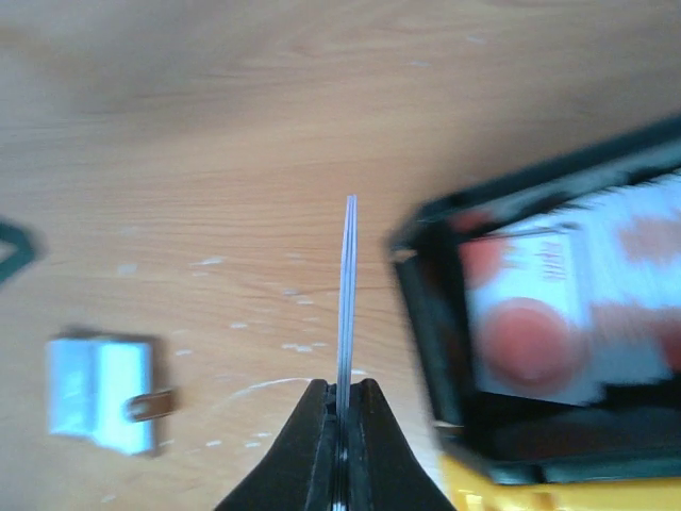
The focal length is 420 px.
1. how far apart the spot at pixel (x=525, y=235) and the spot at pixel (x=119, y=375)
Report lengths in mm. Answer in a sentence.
The spot at pixel (x=119, y=375) lies at a distance from the spot at pixel (x=525, y=235) of about 362 mm.
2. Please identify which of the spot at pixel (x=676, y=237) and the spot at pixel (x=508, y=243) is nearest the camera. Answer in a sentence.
The nearer to the camera, of the spot at pixel (x=676, y=237) and the spot at pixel (x=508, y=243), is the spot at pixel (x=676, y=237).
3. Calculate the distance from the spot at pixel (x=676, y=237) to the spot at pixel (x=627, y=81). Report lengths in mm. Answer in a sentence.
The spot at pixel (x=676, y=237) and the spot at pixel (x=627, y=81) sit about 87 mm from each other.
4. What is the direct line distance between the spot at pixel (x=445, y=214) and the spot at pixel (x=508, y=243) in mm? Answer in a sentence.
Measured in 3D, the distance from the spot at pixel (x=445, y=214) to the spot at pixel (x=508, y=243) is 65 mm.
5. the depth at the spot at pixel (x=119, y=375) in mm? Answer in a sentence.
The spot at pixel (x=119, y=375) lies at roughly 380 mm from the camera.
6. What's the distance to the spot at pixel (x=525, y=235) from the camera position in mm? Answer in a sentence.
The estimated depth of the spot at pixel (x=525, y=235) from the camera is 217 mm.
